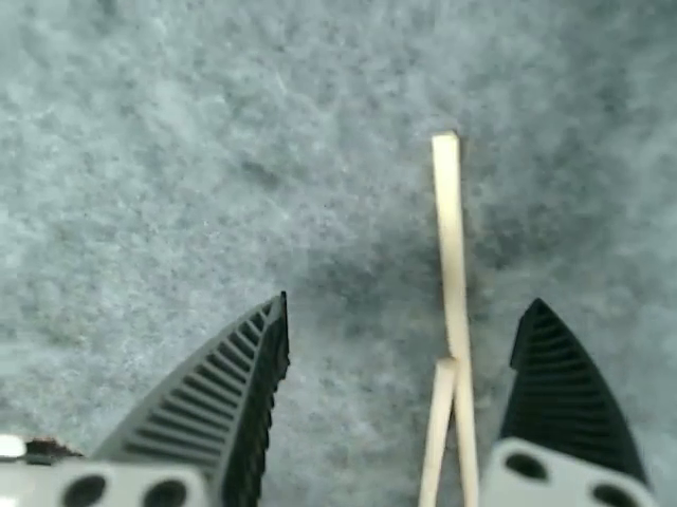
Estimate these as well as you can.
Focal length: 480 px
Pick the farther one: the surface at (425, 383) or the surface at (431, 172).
The surface at (425, 383)
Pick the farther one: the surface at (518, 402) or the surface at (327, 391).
The surface at (327, 391)
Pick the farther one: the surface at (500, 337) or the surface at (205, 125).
The surface at (500, 337)
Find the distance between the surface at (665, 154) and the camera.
10.8cm
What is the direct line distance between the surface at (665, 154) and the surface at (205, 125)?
10.2cm
